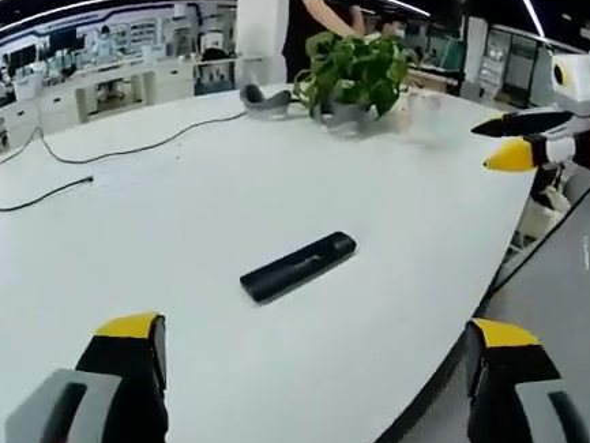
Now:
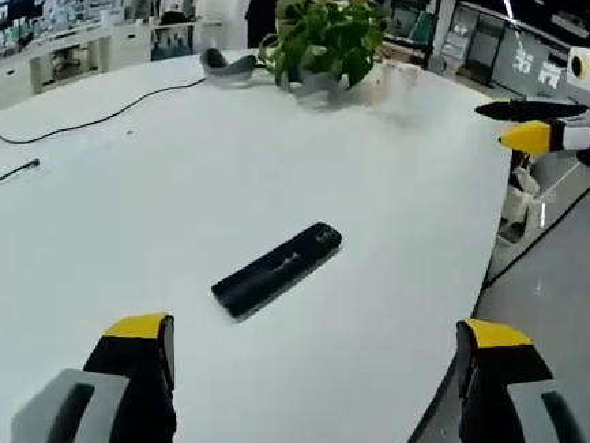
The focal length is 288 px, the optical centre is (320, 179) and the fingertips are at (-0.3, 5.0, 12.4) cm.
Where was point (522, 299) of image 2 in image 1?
[525, 297]
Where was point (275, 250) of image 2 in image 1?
[297, 252]
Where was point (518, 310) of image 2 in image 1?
[525, 308]
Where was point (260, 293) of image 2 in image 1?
[282, 284]
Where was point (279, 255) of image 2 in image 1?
[300, 256]
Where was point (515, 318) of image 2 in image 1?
[522, 316]
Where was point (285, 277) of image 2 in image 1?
[305, 273]
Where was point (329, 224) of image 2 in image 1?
[346, 233]
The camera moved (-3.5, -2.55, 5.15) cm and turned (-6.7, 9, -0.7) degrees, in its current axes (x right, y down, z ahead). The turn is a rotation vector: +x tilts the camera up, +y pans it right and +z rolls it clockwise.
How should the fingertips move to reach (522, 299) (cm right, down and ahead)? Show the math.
Match in image 1: (525, 297)
Lens distortion: too large to triangulate
Depth ≈ 23.2 cm
Right of the camera ≈ 21.5 cm
Down from the camera ≈ 12.8 cm
From the fingertips = (right, down, depth) - fingertips = (21.5, 12.8, 23.2) - (-0.3, 5.0, 12.4) = (21.8, 7.8, 10.8) cm
Between the fingers? no
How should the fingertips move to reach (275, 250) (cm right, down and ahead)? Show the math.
Match in image 1: (297, 252)
Lens distortion: small
Corrected for the turn = (297, 252) rotated by (6.7, -9, 0.7) degrees = (251, 218)
Shift in y = 218 - 250 = -32 px
Pixels from centre = 218 - 179 = 39 px
Depth = (focal length × move down - pixels from centre × move ahead) / shift = (288 × (-2.55) - 39 × 5.15) / (-32) = (-734.4 - 200.85) / (-32) = -935.25 / (-32) = 29.2 cm
Right of the camera ≈ -4.7 cm
Down from the camera ≈ 7.4 cm
From the fingertips = (right, down, depth) - fingertips = (-4.7, 7.4, 29.2) - (-0.3, 5.0, 12.4) = (-4.4, 2.4, 16.8) cm
Between the fingers? no
